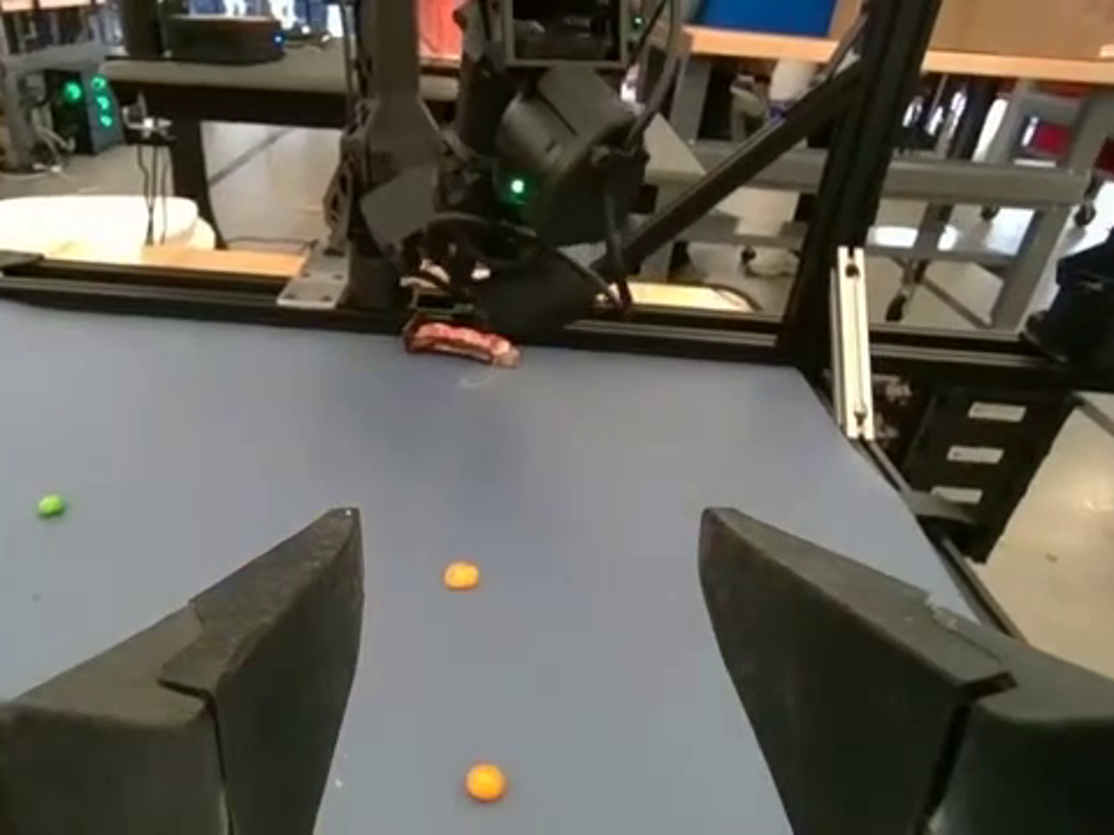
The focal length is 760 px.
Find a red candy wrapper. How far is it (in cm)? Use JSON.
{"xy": [430, 337], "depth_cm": 60.2}
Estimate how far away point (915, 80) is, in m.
0.521
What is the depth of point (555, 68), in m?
0.377
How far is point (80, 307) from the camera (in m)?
0.639
